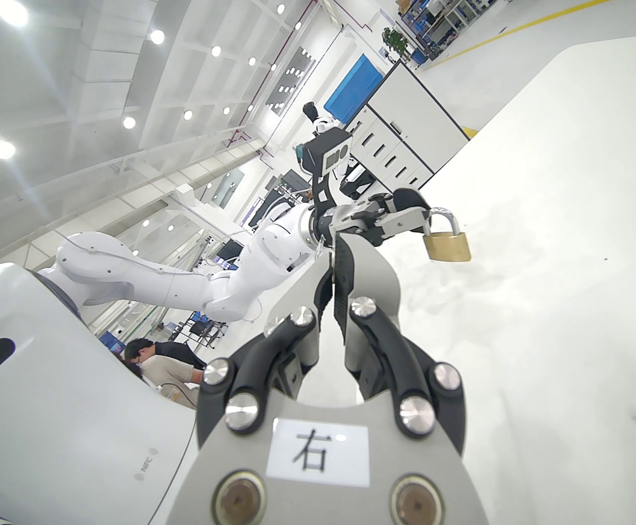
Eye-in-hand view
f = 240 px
viewer distance to the lock at column 447, row 247 (m)	0.255
the spot at column 85, row 377 observed depth (m)	0.282
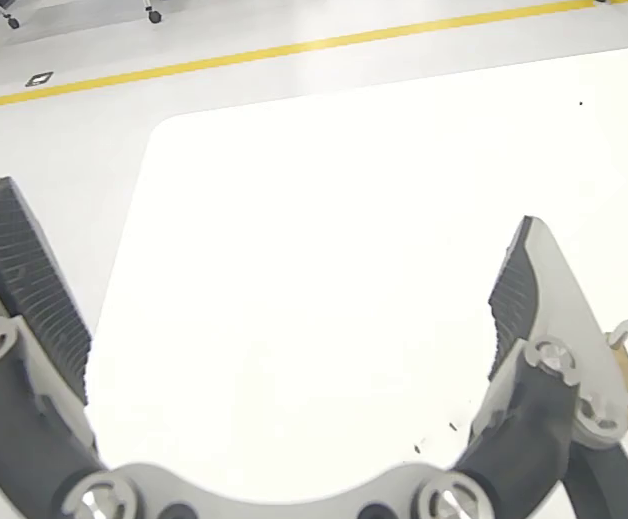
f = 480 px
viewer distance to the spot at column 245, row 41 (m)	2.161
the spot at column 290, row 417 observed depth (m)	0.291
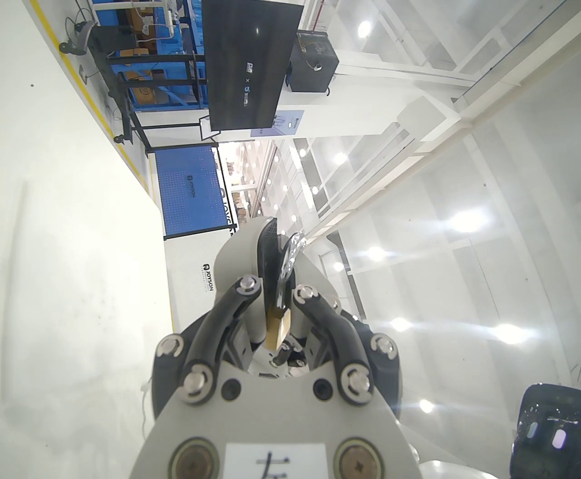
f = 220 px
viewer distance to the spot at column 134, row 239 (m)	0.463
the spot at column 151, row 105 observed depth (m)	2.694
